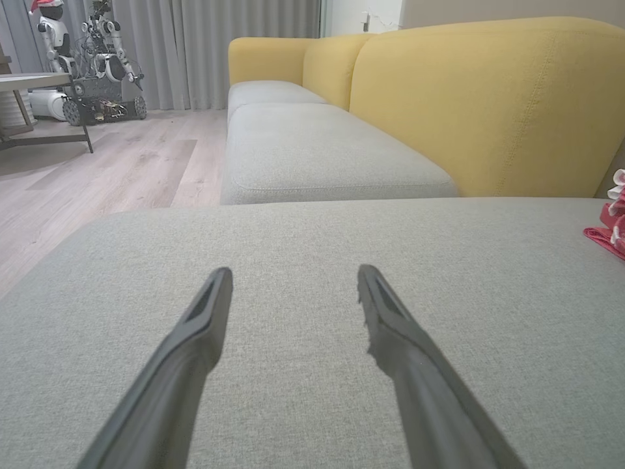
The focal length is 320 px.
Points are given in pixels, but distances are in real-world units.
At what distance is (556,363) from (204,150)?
84.51 inches

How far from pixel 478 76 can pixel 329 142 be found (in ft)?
1.253

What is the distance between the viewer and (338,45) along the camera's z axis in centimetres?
184.9

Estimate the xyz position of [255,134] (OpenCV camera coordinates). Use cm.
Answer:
(-17.6, -30.6, 97.9)

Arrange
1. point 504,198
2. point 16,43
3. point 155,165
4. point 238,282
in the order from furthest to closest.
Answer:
point 16,43 > point 155,165 > point 504,198 > point 238,282

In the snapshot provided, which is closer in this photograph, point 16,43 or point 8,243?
point 8,243

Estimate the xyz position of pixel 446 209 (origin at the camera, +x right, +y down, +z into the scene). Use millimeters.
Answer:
(209, -39, 514)

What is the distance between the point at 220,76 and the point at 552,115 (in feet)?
11.339

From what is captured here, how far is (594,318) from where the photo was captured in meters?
0.307

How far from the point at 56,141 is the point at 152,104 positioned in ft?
5.418

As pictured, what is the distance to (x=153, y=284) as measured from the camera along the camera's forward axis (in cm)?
32.1

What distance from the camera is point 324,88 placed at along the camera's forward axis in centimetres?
205.0

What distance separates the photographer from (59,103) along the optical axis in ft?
8.642

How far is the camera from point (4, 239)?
1.039 metres

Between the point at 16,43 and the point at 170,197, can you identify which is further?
the point at 16,43

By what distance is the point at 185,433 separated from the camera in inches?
2.44

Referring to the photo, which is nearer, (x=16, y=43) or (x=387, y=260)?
(x=387, y=260)

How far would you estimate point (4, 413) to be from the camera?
200mm

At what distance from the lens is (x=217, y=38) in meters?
3.262

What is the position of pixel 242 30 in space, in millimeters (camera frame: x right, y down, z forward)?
(-722, -2104, 3283)

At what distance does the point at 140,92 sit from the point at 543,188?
3361 millimetres

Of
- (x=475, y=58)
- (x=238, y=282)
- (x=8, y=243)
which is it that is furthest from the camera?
(x=8, y=243)

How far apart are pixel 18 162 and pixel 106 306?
2.179 meters
